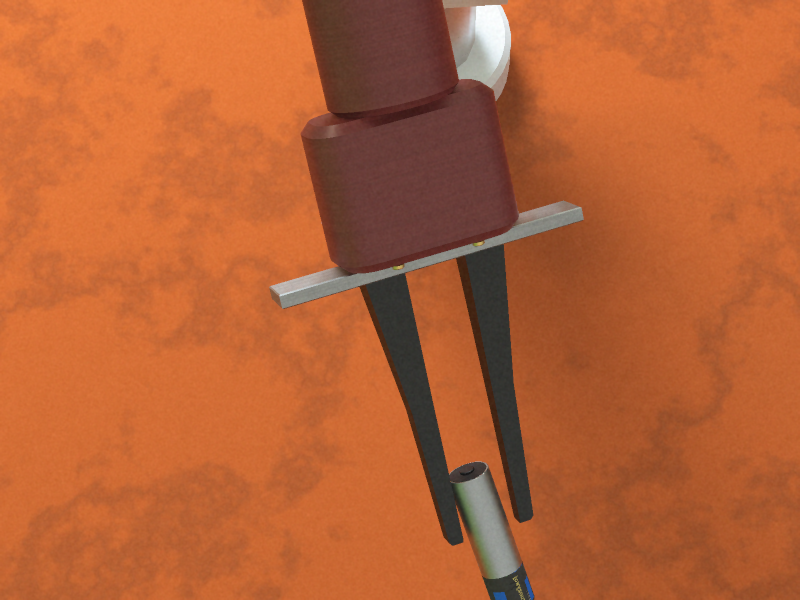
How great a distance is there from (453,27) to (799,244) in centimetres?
25.7

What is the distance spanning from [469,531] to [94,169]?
18.67 inches

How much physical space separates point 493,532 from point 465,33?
0.426m

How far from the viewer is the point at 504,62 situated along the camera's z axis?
1.061m

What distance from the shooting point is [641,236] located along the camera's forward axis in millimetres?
1046

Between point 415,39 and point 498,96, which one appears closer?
point 415,39

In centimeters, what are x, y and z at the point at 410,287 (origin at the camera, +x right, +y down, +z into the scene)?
(0.7, -0.8, 103.4)

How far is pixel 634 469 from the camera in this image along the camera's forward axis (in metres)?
0.985

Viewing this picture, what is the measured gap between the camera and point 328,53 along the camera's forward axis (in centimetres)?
62.9

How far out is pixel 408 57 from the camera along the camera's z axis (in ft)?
2.040

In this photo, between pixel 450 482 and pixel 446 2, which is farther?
pixel 446 2

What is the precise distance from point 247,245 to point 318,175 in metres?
0.412

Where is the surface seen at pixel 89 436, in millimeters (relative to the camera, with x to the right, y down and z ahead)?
(-187, 82, 998)

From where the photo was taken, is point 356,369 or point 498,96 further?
point 498,96

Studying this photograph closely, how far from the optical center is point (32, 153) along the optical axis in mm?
1076

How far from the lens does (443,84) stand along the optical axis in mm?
632

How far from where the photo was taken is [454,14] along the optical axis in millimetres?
997
